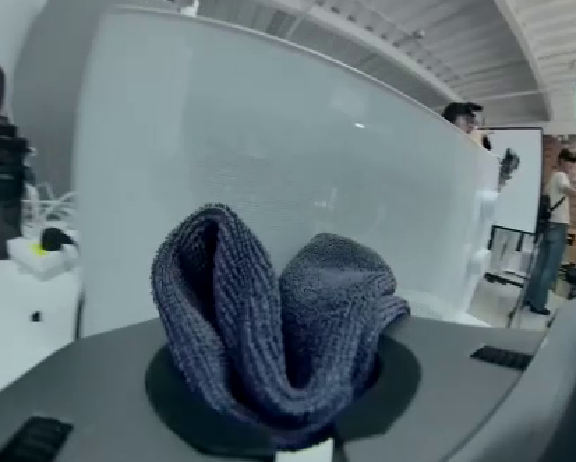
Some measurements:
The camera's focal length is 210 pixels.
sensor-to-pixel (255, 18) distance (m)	1.8
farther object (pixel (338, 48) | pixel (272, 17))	pixel (338, 48)
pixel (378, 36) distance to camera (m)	1.8
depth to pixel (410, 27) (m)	1.5
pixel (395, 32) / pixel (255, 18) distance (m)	1.8
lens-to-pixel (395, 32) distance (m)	1.7
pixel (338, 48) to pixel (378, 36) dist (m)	0.6
